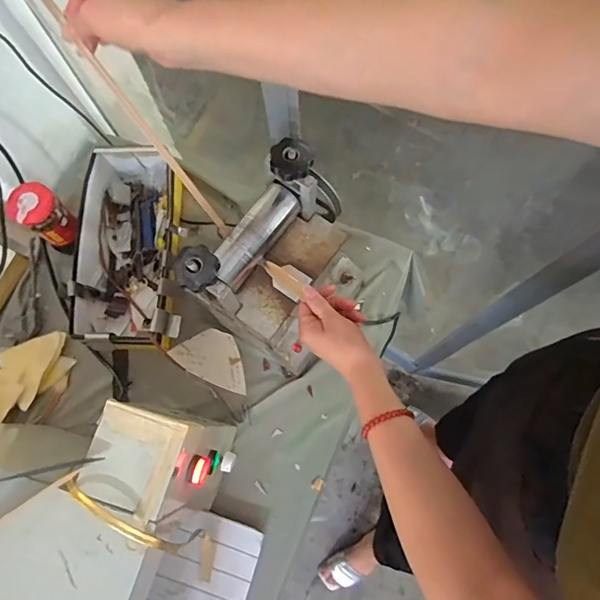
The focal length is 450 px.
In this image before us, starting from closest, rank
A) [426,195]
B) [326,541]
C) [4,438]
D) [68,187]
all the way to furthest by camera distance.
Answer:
[4,438]
[68,187]
[326,541]
[426,195]

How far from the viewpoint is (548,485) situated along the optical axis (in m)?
0.42

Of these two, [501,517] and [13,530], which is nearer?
[13,530]

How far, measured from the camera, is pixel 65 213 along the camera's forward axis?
0.68m

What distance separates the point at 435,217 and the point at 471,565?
1222mm

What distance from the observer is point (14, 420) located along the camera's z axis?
663 mm

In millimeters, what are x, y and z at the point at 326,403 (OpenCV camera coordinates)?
(40, 159, 687)

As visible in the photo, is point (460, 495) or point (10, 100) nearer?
point (460, 495)

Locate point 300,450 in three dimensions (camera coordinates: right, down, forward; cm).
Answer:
(0.0, 22.4, 66.8)

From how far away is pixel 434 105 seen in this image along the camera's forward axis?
11.86 inches

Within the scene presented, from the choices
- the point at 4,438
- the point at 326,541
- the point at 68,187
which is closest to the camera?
the point at 4,438

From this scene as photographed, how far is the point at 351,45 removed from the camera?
289 mm

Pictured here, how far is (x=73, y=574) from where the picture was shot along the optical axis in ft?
1.28

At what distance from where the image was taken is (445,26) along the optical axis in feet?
0.86

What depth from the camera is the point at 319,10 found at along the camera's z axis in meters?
0.29

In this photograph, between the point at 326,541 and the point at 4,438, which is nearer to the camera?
the point at 4,438

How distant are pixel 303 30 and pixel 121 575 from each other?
1.480ft

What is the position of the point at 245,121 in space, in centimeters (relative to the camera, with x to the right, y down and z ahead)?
(-8.5, -27.8, 69.9)

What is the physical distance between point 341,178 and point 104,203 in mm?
904

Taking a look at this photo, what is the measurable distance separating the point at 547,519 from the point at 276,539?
0.36m

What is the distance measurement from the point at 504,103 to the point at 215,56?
20.6cm

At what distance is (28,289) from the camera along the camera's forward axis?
2.370ft

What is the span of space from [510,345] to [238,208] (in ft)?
3.24
